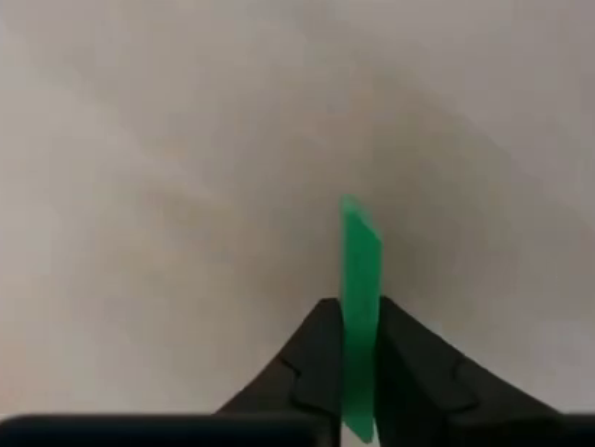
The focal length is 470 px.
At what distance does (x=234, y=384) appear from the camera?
127 millimetres

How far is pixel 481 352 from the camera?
11.6 cm

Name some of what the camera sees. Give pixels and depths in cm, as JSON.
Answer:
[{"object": "green eraser", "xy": [360, 300], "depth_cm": 9.2}]

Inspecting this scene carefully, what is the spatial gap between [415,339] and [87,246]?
0.088 metres

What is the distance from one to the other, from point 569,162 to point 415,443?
0.073 m

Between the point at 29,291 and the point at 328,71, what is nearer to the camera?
the point at 328,71

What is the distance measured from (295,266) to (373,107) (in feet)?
0.139

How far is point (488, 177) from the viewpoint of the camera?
0.106 meters

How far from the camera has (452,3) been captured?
100 millimetres

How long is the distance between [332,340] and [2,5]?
0.357ft

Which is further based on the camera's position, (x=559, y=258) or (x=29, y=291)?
(x=29, y=291)

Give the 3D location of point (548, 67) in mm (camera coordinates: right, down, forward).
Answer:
(54, -33, 100)

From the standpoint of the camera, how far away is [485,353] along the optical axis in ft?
0.380

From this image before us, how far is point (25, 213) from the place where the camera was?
123 millimetres

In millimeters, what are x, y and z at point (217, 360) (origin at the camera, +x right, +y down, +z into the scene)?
(-22, 37, 126)

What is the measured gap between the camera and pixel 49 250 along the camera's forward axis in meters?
0.125

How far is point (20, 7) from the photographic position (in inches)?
4.39
